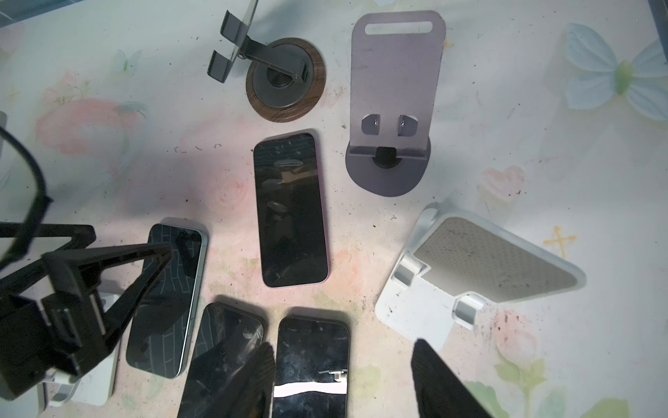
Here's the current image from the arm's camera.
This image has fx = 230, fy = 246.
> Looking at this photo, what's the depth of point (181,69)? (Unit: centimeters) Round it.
Approximately 30 cm.
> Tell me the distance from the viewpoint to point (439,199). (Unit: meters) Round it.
Its depth is about 0.23 m.
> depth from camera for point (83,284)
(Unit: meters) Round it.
Roughly 0.13 m.
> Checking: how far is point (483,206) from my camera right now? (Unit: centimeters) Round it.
It's roughly 22 cm from the lens.
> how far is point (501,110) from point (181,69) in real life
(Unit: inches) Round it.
I get 15 in.
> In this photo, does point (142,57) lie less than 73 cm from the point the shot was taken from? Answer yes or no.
Yes.
